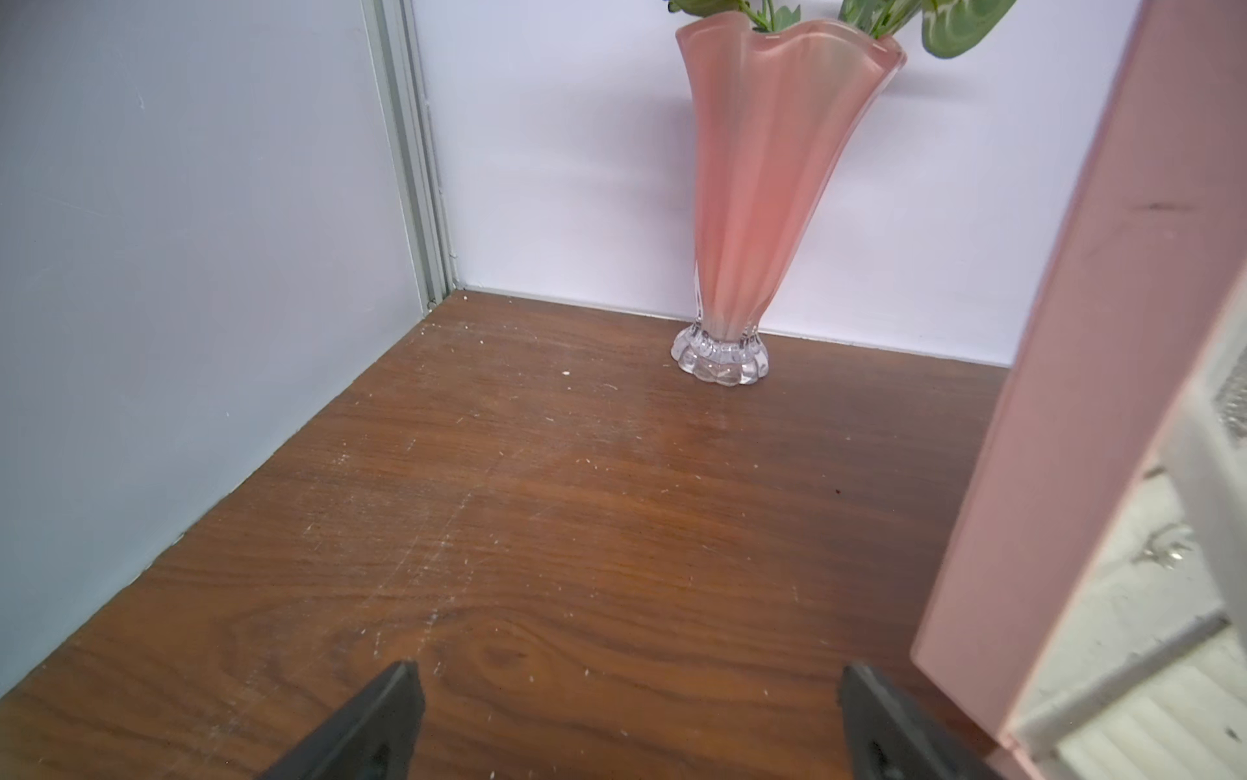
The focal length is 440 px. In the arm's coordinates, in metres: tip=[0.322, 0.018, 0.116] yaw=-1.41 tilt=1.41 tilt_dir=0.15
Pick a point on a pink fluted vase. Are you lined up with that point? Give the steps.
Pink fluted vase: pixel (762, 202)
Spot straight below the gripper: below the picture
Offset right in the picture ≈ 0.107 m
Offset up in the picture ≈ 0.319 m
Picture right, in the arm's axes = (cos(yaw), sin(yaw)) = (cos(-1.41), sin(-1.41)) = (0.160, -0.987)
Picture up, in the arm's axes = (-sin(yaw), cos(yaw)) = (0.987, 0.160)
Move = offset right * picture right + offset up * picture up = 0.107 * (0.160, -0.987) + 0.319 * (0.987, 0.160) = (0.332, -0.055) m
New position = tip + move = (0.322, 0.018) + (0.332, -0.055) = (0.654, -0.037) m
Length of the move = sqrt(0.332^2 + (-0.055)^2) = 0.337 m
Lined up (within 0.02 m)? 0.337 >= 0.02, so no
